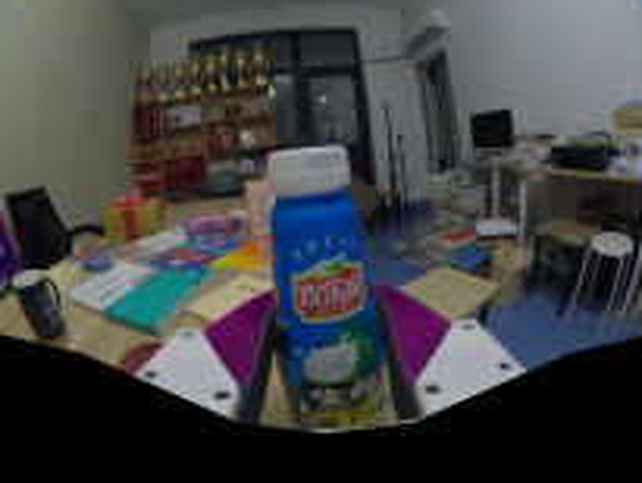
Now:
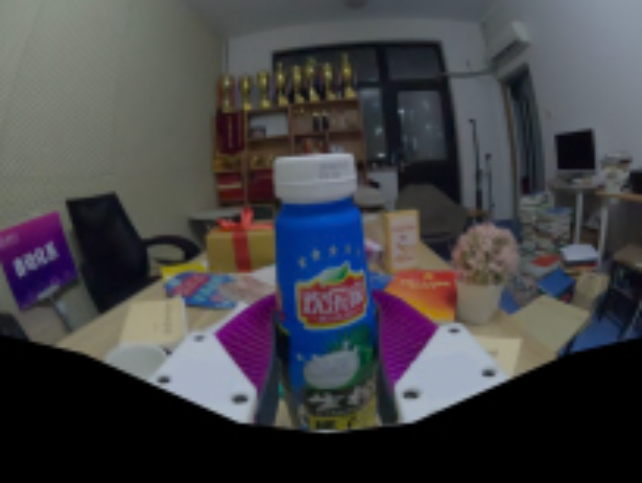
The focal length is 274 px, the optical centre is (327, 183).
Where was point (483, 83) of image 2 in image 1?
[398, 67]
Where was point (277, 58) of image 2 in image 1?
[194, 47]
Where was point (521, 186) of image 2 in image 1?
[438, 166]
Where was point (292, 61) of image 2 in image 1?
[208, 50]
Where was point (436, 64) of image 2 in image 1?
[351, 50]
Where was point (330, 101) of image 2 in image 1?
[242, 89]
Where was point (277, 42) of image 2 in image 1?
[194, 32]
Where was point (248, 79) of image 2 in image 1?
[165, 70]
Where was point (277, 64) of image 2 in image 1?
[193, 54]
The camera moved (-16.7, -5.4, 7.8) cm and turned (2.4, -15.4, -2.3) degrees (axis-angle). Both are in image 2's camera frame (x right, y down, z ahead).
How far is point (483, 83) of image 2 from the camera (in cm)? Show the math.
Same point in image 1: (398, 67)
Lens distortion: too large to triangulate
Estimated depth: about 322.7 cm
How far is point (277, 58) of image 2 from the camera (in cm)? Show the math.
Same point in image 1: (194, 47)
Lens distortion: too large to triangulate
Estimated depth: about 338.6 cm
